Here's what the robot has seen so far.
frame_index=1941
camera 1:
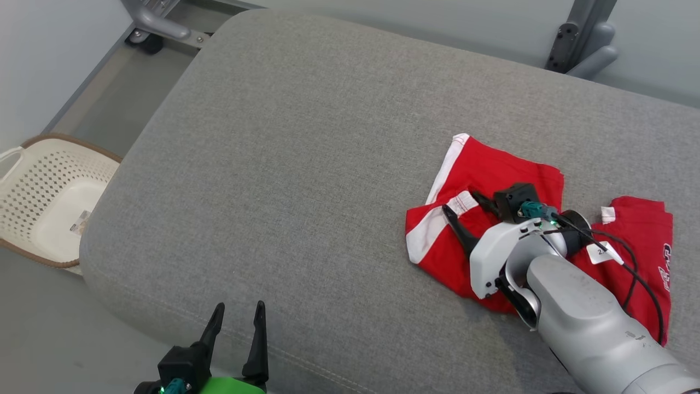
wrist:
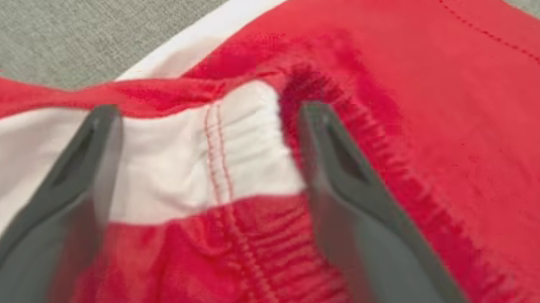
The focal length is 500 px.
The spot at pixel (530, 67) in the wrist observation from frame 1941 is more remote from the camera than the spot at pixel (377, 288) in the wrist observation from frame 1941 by eight centimetres.
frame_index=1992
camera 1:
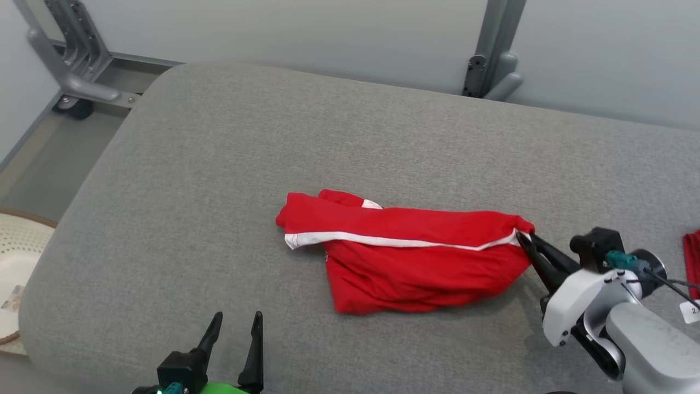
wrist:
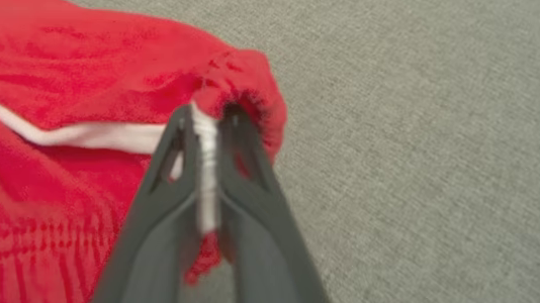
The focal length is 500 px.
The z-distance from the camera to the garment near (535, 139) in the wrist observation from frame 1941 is fourteen centimetres.
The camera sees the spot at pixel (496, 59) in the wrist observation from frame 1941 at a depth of fifteen centimetres.
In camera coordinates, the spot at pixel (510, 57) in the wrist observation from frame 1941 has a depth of fifteen centimetres.
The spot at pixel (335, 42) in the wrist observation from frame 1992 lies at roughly twenty-three centimetres from the camera.
